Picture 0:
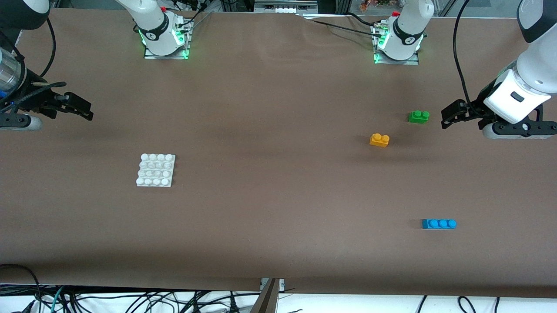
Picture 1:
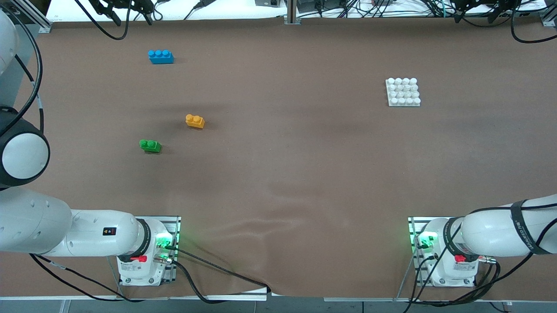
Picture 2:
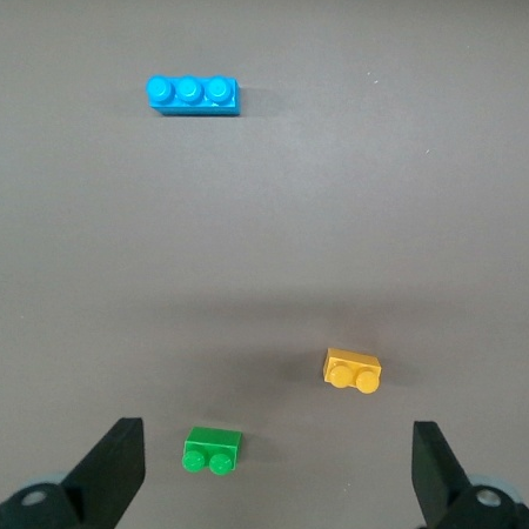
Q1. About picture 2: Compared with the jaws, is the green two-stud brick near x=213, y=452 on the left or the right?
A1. left

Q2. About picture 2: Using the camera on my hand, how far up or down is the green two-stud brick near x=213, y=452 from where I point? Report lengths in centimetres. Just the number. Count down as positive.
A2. +19.7

